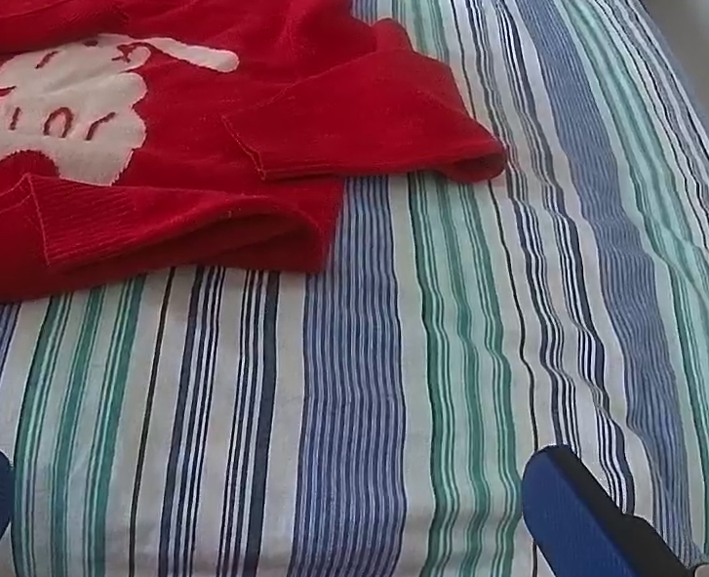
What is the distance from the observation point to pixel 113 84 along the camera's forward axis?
1.293 ft

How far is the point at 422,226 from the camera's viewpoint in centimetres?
39.0

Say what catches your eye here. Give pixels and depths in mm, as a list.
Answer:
- striped bed [257,388]: 308 mm
- small red sweater [140,134]: 371 mm

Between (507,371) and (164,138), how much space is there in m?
0.263

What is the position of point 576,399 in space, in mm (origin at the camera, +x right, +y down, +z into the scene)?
(138, 67, 350)

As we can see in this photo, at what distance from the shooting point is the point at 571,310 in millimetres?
389

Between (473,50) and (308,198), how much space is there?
10.25 inches

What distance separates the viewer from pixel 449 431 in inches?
12.67

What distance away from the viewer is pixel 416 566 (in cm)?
29.5

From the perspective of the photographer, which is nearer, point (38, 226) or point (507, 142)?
point (38, 226)

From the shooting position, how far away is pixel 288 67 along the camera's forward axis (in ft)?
1.409

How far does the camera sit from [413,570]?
29.5 centimetres

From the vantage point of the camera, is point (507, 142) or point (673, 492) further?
point (507, 142)

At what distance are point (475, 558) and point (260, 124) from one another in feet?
0.983

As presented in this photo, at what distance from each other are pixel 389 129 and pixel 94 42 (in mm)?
244

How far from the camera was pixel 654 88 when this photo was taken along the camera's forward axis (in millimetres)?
548

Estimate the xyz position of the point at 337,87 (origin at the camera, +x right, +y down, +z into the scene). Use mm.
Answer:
(-9, -142, 412)

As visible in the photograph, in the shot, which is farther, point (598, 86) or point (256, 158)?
point (598, 86)
